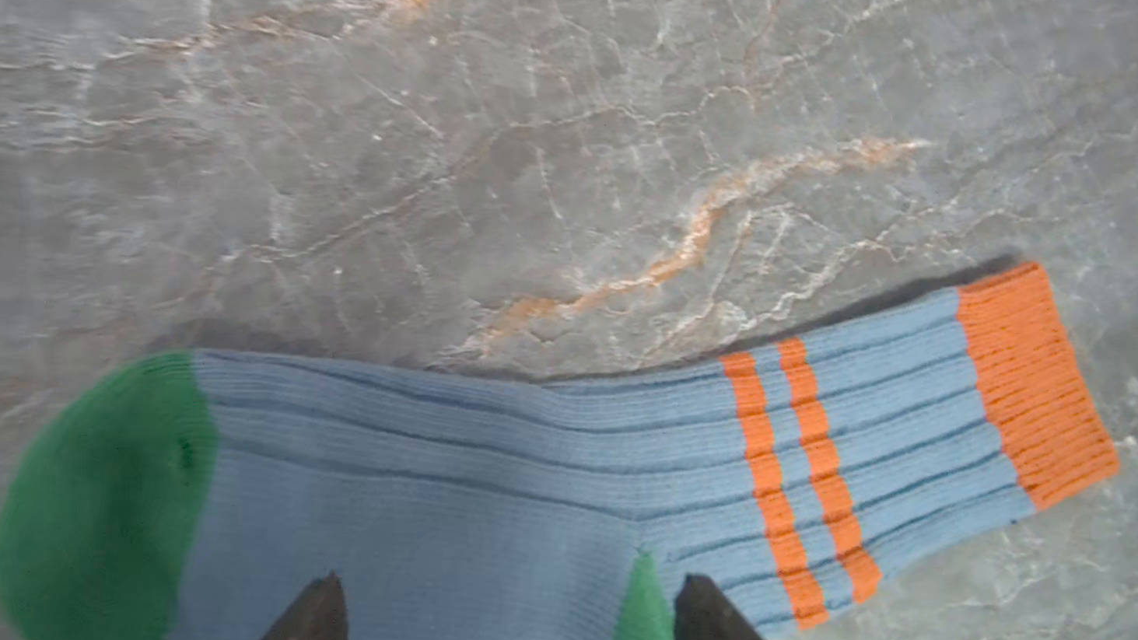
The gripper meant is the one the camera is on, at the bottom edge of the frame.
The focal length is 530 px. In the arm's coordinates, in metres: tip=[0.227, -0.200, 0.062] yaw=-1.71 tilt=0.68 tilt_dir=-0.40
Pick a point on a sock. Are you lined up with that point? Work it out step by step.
Sock: at (509, 515)
Where the gripper would land if it went straight down: (464, 549)
Error right in the image ≈ 0.013 m
Error up in the image ≈ 0.008 m
Image right, in the arm's axes = (cos(yaw), sin(yaw)) = (cos(-1.71), sin(-1.71)) = (-0.139, -0.990)
Image up, in the arm's axes = (-sin(yaw), cos(yaw)) = (0.990, -0.139)
Move = error right · image right + error up · image up = 0.013 · (-0.139, -0.990) + 0.008 · (0.990, -0.139) = (0.006, -0.014) m
Goal = tip + move = (0.227, -0.200) + (0.006, -0.014) = (0.233, -0.214) m
Distance to move = √(0.006² + (-0.014)²) = 0.015 m
Lined up (within 0.02 m)? 0.015 < 0.02, so yes
